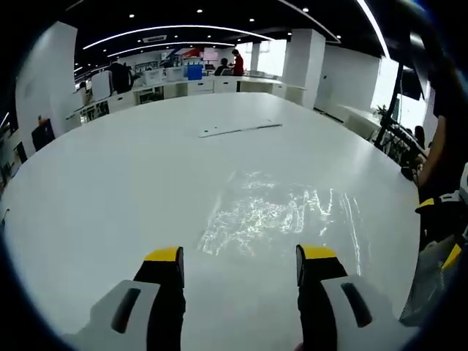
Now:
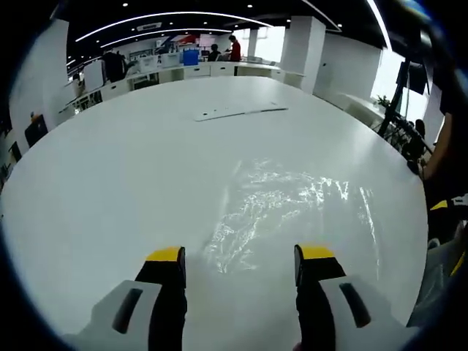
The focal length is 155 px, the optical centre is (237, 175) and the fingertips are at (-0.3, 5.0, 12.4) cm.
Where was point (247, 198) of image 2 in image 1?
[237, 205]
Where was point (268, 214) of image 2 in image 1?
[256, 217]
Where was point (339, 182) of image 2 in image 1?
[326, 190]
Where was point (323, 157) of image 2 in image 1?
[313, 169]
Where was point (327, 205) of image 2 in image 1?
[314, 211]
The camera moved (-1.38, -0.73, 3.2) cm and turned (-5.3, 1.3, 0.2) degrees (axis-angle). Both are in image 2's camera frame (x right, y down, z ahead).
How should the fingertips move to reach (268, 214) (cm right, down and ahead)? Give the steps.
Match in image 1: (256, 217)
Lens distortion: small
With the camera's turn undone = (256, 217) rotated by (5.3, -1.3, -0.2) degrees = (252, 202)
Disparity in x = 252 − 268 = -16 px
Pixels from centre = 252 − 237 = 15 px
Depth = (focal length × move right − pixels from centre × move ahead) ÷ disparity = (155 × (-1.38) − 15 × 3.2) ÷ (-16) = (-213.9 − 48) ÷ (-16) = -261.9 ÷ (-16) = 16.4 cm
Right of the camera ≈ 3.3 cm
Down from the camera ≈ 4.3 cm
Offset = (right, down, depth) − fingertips = (3.3, 4.3, 16.4) − (-0.3, 5.0, 12.4) = (3.6, -0.7, 4.0) cm
If I closed now, would that point be between the fingertips? no
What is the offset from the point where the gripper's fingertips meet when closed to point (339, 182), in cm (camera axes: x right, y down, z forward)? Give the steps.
Match in image 1: (326, 190)
Lens distortion: too large to triangulate
Estimated depth ≈ 22.0 cm
Right of the camera ≈ 17.3 cm
Down from the camera ≈ 1.2 cm
Offset = (right, down, depth) − fingertips = (17.3, 1.2, 22.0) − (-0.3, 5.0, 12.4) = (17.6, -3.8, 9.6) cm
If I closed now, would that point be between the fingertips? no
